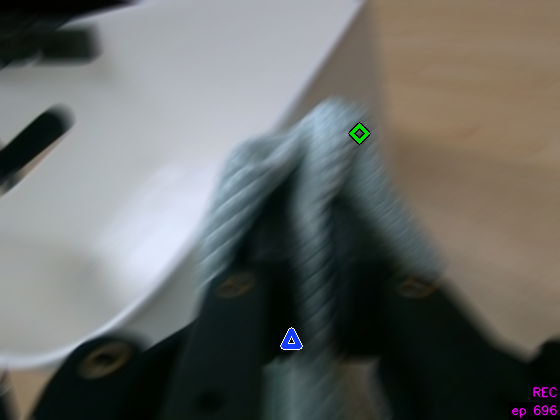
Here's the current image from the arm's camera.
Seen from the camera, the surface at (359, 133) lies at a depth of 4.0 inches.
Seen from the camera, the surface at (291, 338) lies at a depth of 3.1 inches.
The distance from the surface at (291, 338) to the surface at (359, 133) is 2.2 inches.
